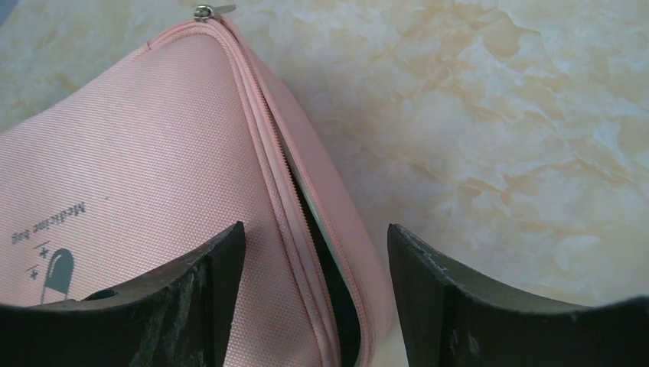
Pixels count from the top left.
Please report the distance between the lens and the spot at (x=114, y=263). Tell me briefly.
In camera coordinates, the spot at (x=114, y=263) has a depth of 156 millimeters.

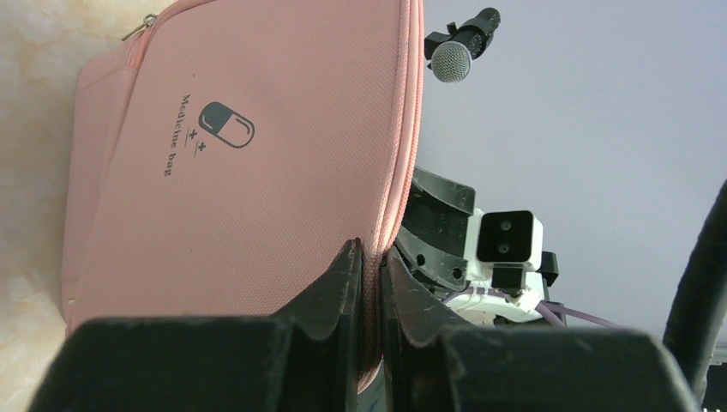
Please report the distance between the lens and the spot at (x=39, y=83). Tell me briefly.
In camera coordinates, the spot at (x=39, y=83) has a depth of 291 millimeters.

